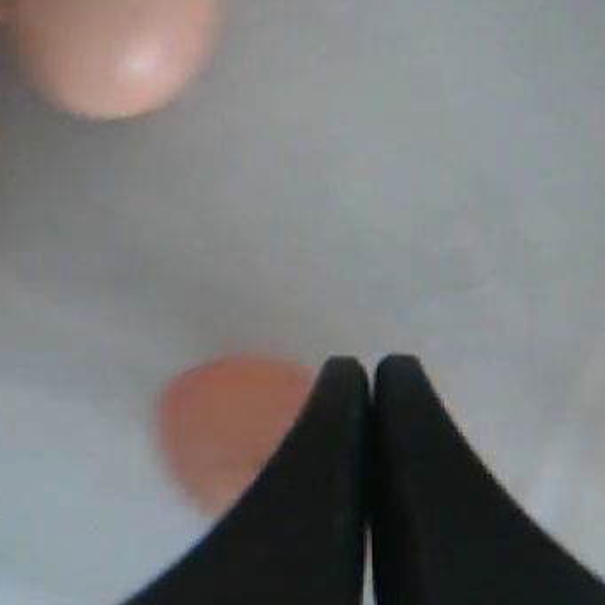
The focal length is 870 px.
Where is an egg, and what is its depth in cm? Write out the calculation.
Location: (228, 436)
Edge pixels: (176, 478), (264, 358)
Size in the image = √((264 − 176)² + (478 − 358)²) = 149 px
True size ≈ 3.7 cm
Depth = focal length × true size ÷ size in the image = 870 × 3.7 ÷ 149 = 21.6 cm
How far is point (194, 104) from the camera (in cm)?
22.9
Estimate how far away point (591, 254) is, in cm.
24.5
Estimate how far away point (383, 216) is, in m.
0.237
